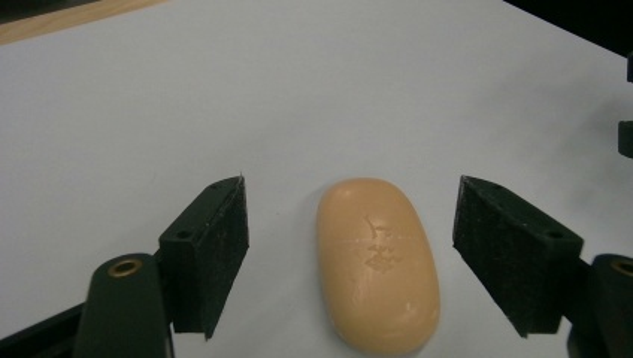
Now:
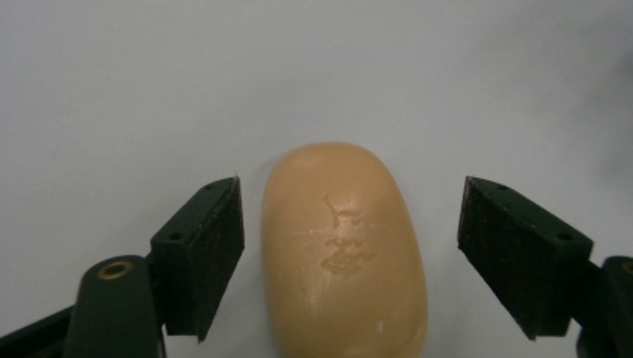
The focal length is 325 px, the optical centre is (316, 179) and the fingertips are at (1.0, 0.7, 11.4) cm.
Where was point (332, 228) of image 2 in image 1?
[371, 238]
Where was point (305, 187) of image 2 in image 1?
[350, 209]
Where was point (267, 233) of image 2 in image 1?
[323, 241]
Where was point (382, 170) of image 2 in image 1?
[405, 199]
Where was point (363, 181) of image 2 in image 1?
[391, 205]
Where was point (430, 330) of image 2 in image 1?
[442, 317]
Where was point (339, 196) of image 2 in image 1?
[375, 216]
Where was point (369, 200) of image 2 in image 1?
[397, 220]
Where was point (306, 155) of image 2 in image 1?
[347, 186]
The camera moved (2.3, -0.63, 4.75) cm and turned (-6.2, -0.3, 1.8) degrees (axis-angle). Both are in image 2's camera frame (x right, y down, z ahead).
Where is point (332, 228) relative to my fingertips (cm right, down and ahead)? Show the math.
Match in image 1: (371, 238)
Lens distortion: small
Without the rotation = (371, 238) rotated by (6.2, 0.3, -1.8) degrees = (373, 201)
Disparity in x = 373 - 332 = 41 px
Pixels from centre = 373 - 316 = 57 px
Depth = (focal length * move right - pixels from centre * move ahead) / disparity = (325 * 2.3 - 57 * 4.75) / 41 = (747.5 - 270.75) / 41 = 476.75 / 41 = 11.6 cm
Right of the camera = (x - centre x) * depth / focal length = (332 - 316) * 11.6 / 325 = 0.6 cm
Down from the camera = (y - centre y) * depth / focal length = (228 - 179) * 11.6 / 325 = 1.7 cm
From the fingertips = (right, down, depth) - fingertips = (0.6, 1.7, 11.6) - (1.0, 0.7, 11.4) = (-0.4, 1.0, 0.2) cm
Would the fingertips close on that exact spot? maybe
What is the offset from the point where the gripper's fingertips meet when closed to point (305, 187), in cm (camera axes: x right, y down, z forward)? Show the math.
Match in image 1: (350, 209)
Lens distortion: small
Without the rotation = (350, 209) rotated by (6.2, 0.3, -1.8) degrees = (352, 173)
Disparity in x = 352 - 305 = 47 px
Pixels from centre = 352 - 316 = 36 px
Depth = (focal length * move right - pixels from centre * move ahead) / disparity = (325 * 2.3 - 36 * 4.75) / 47 = (747.5 - 171) / 47 = 576.5 / 47 = 12.3 cm
Right of the camera = (x - centre x) * depth / focal length = (305 - 316) * 12.3 / 325 = -0.4 cm
Down from the camera = (y - centre y) * depth / focal length = (187 - 179) * 12.3 / 325 = 0.3 cm
From the fingertips = (right, down, depth) - fingertips = (-0.4, 0.3, 12.3) - (1.0, 0.7, 11.4) = (-1.4, -0.4, 0.9) cm
Would the fingertips close on that exact spot? maybe
